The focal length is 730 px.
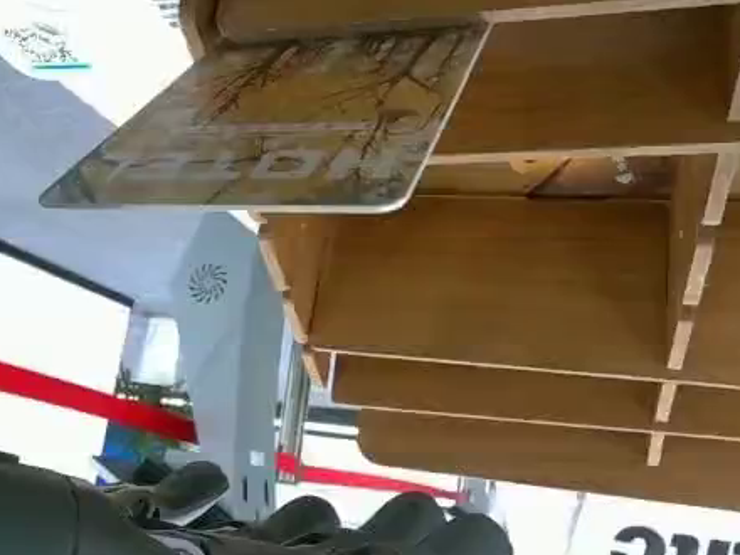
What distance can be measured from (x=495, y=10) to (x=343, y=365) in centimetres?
13.7

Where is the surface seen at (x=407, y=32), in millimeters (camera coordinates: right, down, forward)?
(7, -45, 135)

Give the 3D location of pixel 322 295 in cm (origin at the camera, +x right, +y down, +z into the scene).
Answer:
(-1.5, 0.5, 22.3)

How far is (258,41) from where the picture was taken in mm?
144

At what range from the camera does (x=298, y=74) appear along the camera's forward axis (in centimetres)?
13.1

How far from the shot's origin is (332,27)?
0.451ft

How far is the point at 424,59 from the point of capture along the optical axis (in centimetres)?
12.5

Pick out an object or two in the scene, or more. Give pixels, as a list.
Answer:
- rack [604, 274]
- card [276, 140]

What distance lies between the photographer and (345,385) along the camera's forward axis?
0.236 meters

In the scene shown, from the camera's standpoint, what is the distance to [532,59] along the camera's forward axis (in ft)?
0.511

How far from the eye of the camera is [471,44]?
126mm

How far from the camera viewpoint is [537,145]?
0.148m

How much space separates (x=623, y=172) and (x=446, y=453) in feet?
0.343
